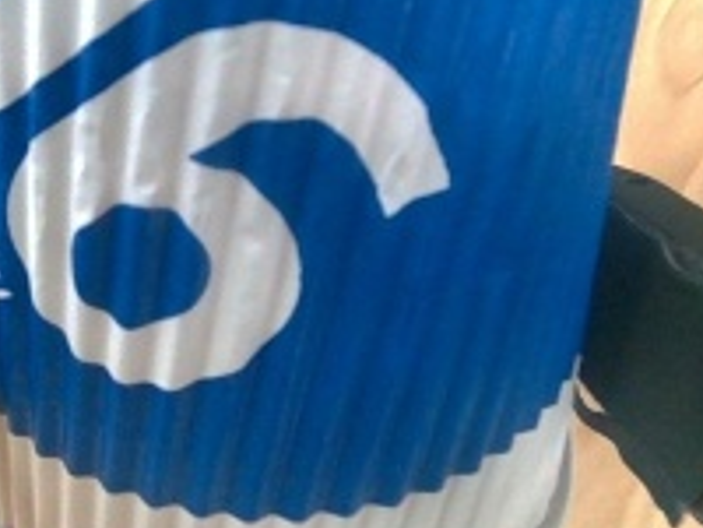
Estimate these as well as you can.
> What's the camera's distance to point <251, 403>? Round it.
~6 centimetres
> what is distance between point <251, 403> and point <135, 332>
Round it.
~1 centimetre
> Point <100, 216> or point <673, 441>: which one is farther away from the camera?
Point <673, 441>
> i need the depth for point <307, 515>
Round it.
~7 centimetres
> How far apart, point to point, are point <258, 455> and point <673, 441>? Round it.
~4 centimetres
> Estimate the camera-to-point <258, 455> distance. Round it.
~7 centimetres
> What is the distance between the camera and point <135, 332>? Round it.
~6 centimetres
